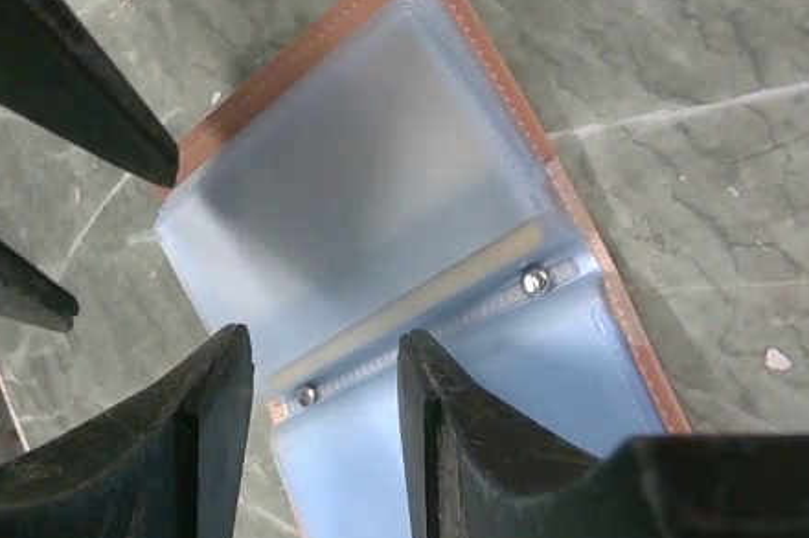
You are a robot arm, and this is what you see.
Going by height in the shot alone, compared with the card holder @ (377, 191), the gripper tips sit lower.
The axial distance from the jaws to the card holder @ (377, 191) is 3.6 centimeters.
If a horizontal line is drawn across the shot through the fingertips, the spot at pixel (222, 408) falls below it.
